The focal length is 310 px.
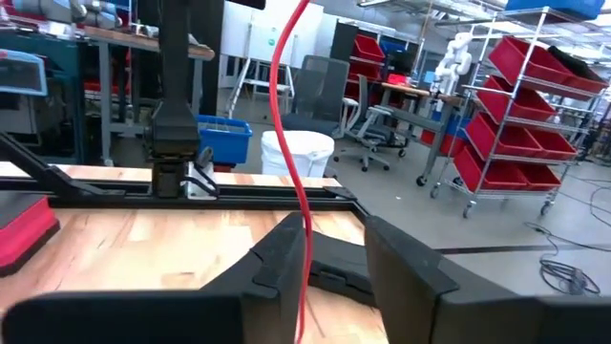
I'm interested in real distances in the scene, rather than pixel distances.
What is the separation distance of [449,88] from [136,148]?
2984mm

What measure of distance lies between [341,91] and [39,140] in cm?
239.9

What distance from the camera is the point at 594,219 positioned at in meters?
3.323

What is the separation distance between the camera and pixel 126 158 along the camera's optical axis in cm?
234.8

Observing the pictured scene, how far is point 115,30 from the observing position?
198.2cm

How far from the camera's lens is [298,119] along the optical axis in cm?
289.1

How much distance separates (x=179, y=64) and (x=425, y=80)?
4.156 m

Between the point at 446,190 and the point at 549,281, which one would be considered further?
the point at 446,190

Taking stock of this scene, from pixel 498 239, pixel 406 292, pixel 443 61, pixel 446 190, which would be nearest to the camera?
pixel 406 292

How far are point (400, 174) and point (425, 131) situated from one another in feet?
1.864

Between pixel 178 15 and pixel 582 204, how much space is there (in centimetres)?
492.6

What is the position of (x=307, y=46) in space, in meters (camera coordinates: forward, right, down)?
(4.495, 0.012, -1.858)

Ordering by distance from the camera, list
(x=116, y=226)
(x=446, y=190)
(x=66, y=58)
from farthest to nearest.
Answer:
(x=446, y=190), (x=66, y=58), (x=116, y=226)

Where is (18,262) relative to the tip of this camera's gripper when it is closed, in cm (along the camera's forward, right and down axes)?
(24.2, -34.1, 8.3)

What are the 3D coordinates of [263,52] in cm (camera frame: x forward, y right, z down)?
(447.6, -63.9, -176.7)

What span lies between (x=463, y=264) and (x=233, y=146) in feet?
5.471

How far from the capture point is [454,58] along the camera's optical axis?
3.030 meters

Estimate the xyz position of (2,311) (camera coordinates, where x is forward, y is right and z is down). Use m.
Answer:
(0.300, -0.297, 0.135)

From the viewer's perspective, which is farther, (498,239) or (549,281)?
(498,239)

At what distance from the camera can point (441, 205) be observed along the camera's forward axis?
291.1cm

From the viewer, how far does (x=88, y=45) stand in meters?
2.018

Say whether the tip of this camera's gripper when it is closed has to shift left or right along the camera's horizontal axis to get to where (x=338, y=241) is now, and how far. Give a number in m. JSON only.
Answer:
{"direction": "right", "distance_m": 0.036}

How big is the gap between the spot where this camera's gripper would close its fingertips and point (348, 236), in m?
0.468

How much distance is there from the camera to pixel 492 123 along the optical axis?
2.724m

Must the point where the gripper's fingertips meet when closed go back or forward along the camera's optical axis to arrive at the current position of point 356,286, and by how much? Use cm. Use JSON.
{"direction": "forward", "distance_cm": 28.6}

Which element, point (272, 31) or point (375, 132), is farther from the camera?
point (272, 31)

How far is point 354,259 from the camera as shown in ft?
1.398
